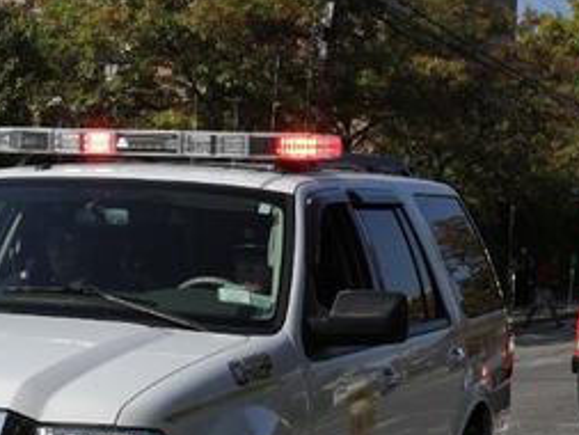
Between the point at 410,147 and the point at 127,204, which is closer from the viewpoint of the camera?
the point at 127,204

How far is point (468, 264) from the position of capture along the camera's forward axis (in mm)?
8019

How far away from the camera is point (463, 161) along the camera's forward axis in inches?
1452

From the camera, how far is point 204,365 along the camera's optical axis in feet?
15.7

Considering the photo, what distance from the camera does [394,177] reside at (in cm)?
740

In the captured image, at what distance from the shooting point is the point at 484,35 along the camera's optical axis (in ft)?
123

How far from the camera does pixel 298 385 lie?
5325 mm

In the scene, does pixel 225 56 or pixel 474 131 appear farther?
pixel 474 131

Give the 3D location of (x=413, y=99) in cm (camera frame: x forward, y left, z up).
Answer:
(3071, -232, 222)

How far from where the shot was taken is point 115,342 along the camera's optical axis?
490cm

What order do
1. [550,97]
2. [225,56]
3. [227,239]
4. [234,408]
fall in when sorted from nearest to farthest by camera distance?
[234,408], [227,239], [225,56], [550,97]

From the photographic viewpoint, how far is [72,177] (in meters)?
6.15

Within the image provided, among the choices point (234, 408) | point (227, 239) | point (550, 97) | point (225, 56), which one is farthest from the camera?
point (550, 97)

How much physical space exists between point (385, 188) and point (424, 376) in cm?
84

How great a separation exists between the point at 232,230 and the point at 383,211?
48.6 inches

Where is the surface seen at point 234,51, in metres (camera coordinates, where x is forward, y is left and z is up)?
(27.30, 0.94, 2.81)

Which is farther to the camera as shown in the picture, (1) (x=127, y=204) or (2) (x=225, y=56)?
(2) (x=225, y=56)

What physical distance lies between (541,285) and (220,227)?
3643 cm

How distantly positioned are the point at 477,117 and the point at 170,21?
1112 cm

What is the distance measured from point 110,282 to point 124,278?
0.05 metres

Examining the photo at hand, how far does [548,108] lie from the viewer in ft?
140

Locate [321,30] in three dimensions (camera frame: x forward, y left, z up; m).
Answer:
(27.25, -0.53, 3.13)

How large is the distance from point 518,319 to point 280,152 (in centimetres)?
3514
